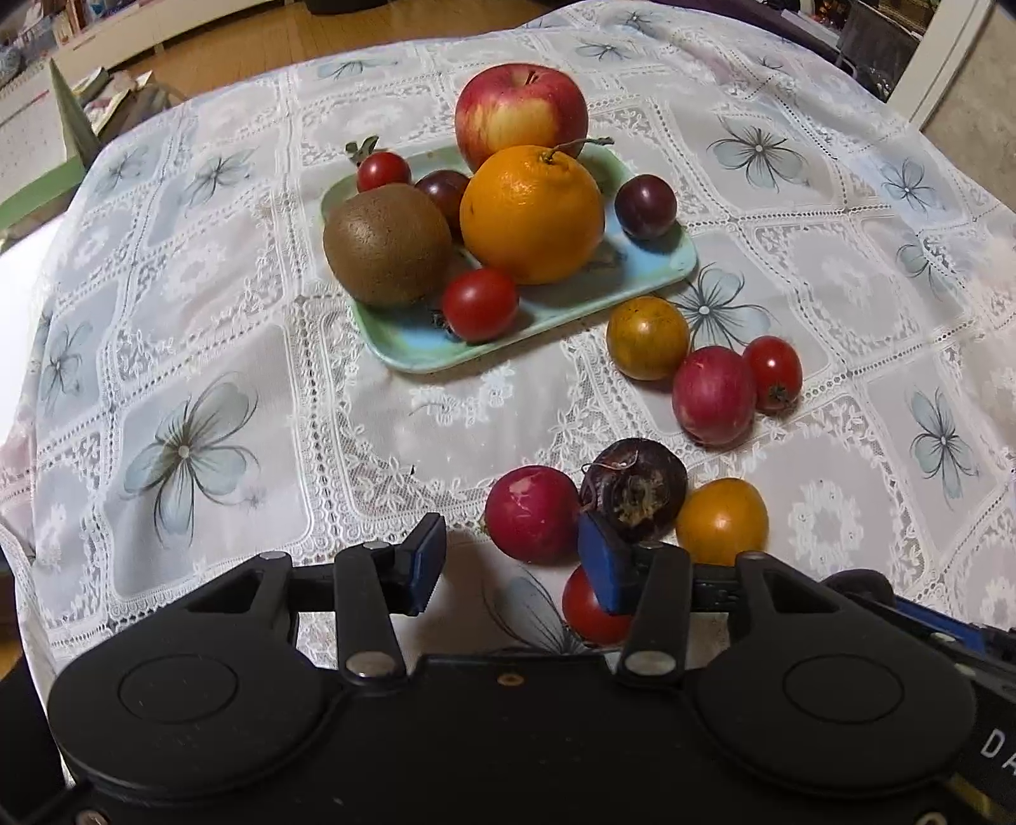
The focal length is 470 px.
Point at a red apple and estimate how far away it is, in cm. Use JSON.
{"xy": [521, 105], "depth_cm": 20.1}
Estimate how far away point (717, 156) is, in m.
0.29
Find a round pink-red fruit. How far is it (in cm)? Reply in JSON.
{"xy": [532, 513], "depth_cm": 15.8}
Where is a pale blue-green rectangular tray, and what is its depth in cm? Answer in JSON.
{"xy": [413, 346], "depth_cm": 21.1}
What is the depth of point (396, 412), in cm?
19.7
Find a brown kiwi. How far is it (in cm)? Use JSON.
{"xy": [386, 245], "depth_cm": 18.9}
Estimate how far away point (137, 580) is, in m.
0.15
